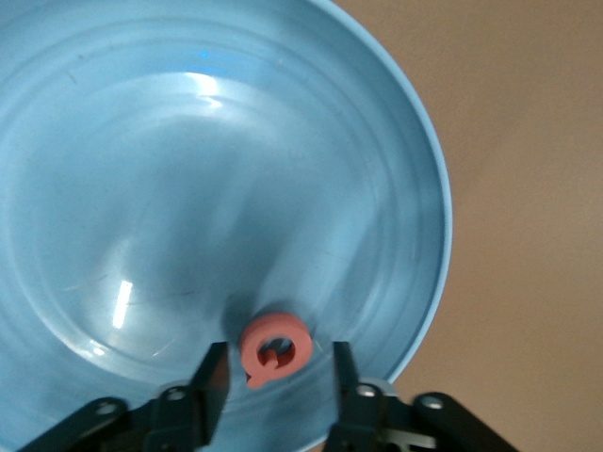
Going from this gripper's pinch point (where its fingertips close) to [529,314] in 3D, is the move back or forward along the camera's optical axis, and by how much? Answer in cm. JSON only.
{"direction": "forward", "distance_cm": 3.5}

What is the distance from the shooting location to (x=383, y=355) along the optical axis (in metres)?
0.163

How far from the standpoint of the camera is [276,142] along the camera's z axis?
0.461 ft

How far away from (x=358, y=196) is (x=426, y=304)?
0.054 meters

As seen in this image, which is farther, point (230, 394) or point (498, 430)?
point (498, 430)

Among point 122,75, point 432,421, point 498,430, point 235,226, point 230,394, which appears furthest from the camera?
point 498,430

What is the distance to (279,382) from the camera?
0.174 meters

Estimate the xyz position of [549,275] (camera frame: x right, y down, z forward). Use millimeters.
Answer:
(132, 26, 193)

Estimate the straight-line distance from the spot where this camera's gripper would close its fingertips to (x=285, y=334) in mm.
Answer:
13

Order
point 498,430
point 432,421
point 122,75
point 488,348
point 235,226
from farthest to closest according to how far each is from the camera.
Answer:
point 498,430 > point 488,348 > point 235,226 > point 122,75 > point 432,421

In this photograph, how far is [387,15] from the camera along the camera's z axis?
137 millimetres

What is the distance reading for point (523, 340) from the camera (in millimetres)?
205

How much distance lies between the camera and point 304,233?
0.154 metres

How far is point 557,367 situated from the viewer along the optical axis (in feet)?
0.712

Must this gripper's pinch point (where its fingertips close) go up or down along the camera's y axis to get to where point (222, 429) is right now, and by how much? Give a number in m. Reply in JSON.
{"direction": "down", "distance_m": 0.034}

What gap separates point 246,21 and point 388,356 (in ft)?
0.472

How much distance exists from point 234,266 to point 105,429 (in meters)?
0.071

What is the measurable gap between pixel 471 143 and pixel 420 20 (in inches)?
2.20

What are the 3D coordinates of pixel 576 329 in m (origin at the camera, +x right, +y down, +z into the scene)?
(0.158, 0.059, 0.210)

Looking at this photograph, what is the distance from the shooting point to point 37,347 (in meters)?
0.144

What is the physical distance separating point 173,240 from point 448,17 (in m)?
0.140

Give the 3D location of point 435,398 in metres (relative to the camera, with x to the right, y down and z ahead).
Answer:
(0.039, 0.050, 0.106)

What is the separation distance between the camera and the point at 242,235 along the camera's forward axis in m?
0.150

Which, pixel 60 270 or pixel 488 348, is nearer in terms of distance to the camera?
pixel 60 270

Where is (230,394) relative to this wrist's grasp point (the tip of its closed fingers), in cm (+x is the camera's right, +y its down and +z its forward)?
(-2.4, 1.9, 0.8)

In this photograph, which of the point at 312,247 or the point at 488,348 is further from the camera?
the point at 488,348

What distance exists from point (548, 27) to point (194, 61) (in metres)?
0.145
